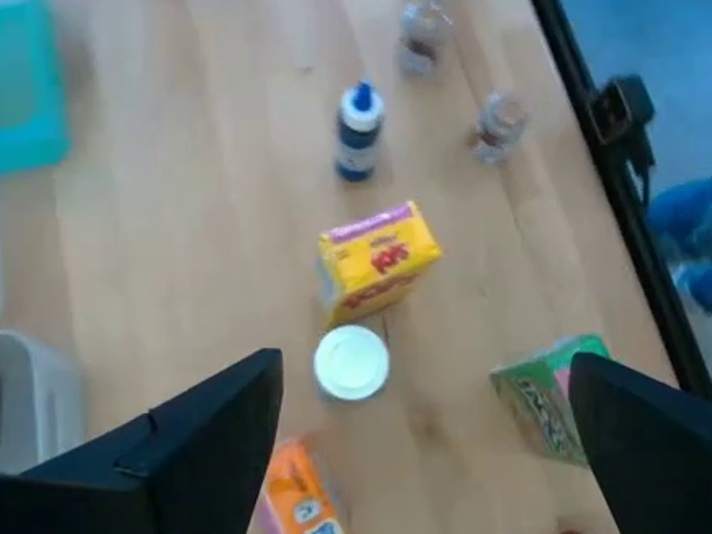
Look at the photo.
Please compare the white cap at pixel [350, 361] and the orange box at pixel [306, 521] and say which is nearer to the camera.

orange box

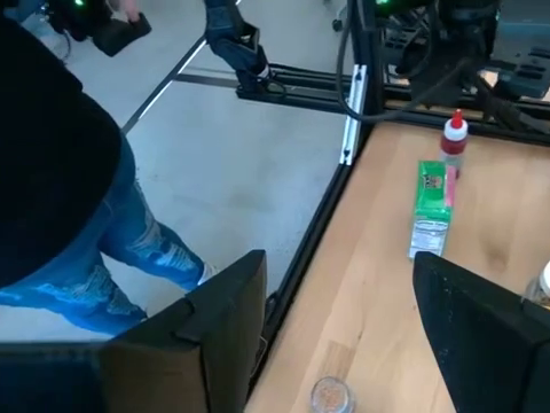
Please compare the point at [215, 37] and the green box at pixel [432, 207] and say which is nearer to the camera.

green box at pixel [432, 207]

